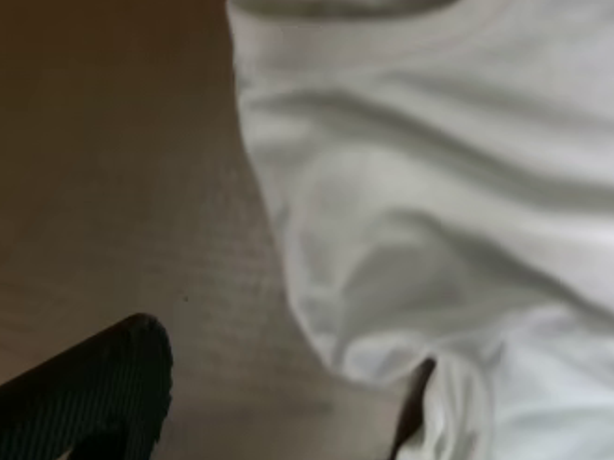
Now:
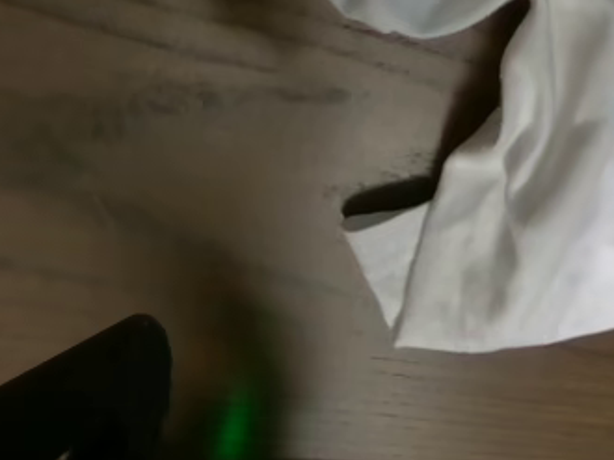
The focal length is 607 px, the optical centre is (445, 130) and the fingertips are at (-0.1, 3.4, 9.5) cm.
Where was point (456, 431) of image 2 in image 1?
out of view
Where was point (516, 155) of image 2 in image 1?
[438, 450]
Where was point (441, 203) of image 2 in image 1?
out of view
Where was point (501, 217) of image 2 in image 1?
out of view
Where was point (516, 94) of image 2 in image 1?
[432, 413]
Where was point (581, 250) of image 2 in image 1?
out of view
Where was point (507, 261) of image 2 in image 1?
out of view
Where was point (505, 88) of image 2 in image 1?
[426, 410]
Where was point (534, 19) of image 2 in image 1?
[438, 371]
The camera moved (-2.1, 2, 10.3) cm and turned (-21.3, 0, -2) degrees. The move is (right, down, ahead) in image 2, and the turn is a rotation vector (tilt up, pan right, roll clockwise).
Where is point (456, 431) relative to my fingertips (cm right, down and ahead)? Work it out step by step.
Match in image 1: out of view, so can't triangulate
Depth by eye ~ 23.1 cm
Right of the camera = (x - centre x) * depth / focal length = (456 - 445) * 23.1 / 607 = 0.4 cm
Down from the camera = (y - centre y) * depth / focal length = (431 - 130) * 23.1 / 607 = 11.5 cm
From the fingertips = (right, down, depth) - fingertips = (0.4, 11.5, 23.1) - (-0.1, 3.4, 9.5) = (0.5, 8.1, 13.6) cm
Between the fingers? no
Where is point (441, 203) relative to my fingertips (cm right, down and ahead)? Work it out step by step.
Match in image 1: out of view, so can't triangulate
Depth by eye ~ 15.9 cm
Right of the camera = (x - centre x) * depth / focal length = (441 - 445) * 15.9 / 607 = -0.1 cm
Down from the camera = (y - centre y) * depth / focal length = (203 - 130) * 15.9 / 607 = 1.9 cm
From the fingertips = (right, down, depth) - fingertips = (-0.1, 1.9, 15.9) - (-0.1, 3.4, 9.5) = (0.0, -1.5, 6.4) cm
Between the fingers? no
